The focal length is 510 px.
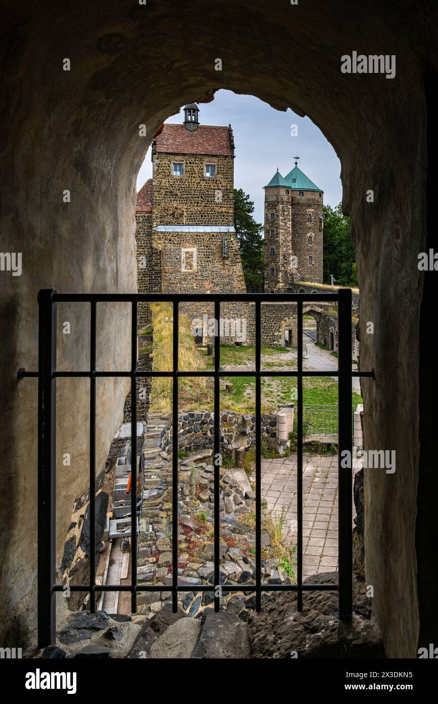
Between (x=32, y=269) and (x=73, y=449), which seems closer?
(x=32, y=269)

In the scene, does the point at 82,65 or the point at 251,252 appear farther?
the point at 251,252

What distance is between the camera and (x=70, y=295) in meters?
2.44

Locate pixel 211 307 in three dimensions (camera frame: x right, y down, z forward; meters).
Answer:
(-0.38, -2.32, 26.77)

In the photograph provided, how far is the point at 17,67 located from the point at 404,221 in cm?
174

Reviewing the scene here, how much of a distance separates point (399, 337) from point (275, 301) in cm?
69

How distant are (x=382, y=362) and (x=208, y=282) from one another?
24824mm

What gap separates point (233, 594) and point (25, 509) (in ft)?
13.0

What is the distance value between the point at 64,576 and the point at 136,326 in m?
2.16

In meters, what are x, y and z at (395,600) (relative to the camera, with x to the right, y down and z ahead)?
(0.76, 1.07, 2.20)

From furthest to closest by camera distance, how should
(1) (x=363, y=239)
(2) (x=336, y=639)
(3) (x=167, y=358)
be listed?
(3) (x=167, y=358), (1) (x=363, y=239), (2) (x=336, y=639)

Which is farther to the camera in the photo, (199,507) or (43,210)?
(199,507)

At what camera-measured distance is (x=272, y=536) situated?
7918 millimetres

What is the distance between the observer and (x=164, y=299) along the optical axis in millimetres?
2674

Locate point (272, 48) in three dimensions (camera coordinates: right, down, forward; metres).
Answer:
(0.30, -1.72, 2.90)

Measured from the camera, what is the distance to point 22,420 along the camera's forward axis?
8.04 ft

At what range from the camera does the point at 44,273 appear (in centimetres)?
269

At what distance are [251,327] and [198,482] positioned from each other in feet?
61.4

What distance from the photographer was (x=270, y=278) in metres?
45.8

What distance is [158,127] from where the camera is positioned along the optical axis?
177 inches

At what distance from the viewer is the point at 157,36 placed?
285cm

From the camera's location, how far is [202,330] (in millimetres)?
24969

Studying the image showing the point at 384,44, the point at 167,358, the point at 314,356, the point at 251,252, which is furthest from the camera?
the point at 251,252
